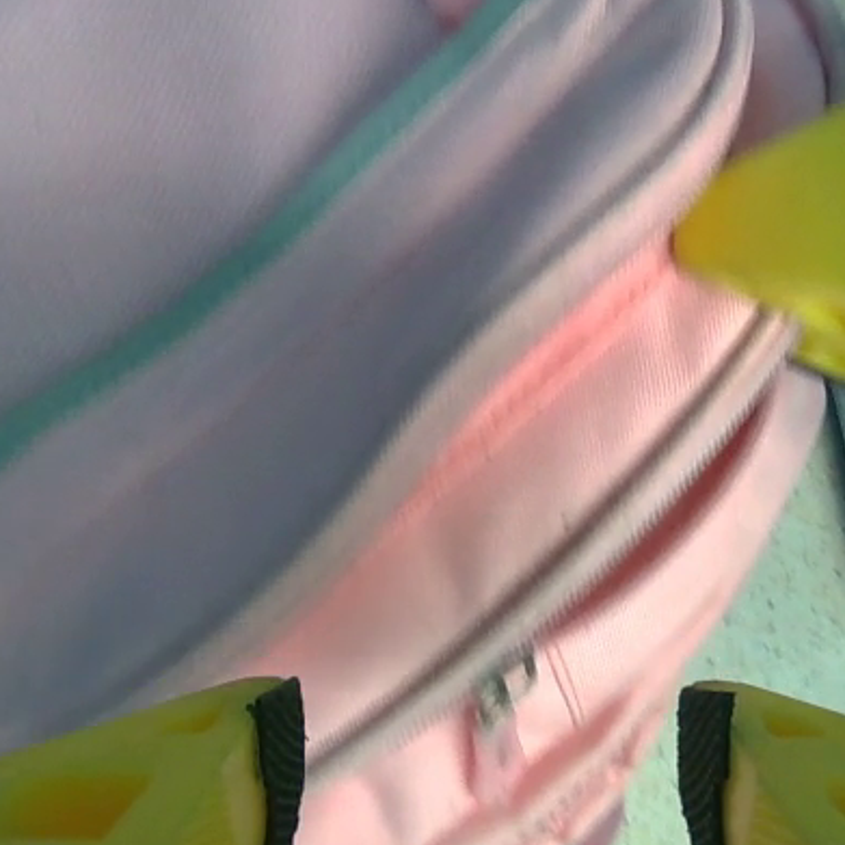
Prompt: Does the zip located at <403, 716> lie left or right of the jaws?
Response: Left

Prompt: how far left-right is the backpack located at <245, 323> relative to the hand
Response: 4.5 centimetres to the left

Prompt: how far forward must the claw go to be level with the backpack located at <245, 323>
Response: 7.5 centimetres

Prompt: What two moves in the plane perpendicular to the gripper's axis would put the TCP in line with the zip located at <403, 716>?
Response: 1.6 centimetres to the left and 4.5 centimetres down

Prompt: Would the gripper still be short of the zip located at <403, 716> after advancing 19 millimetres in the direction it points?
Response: Yes

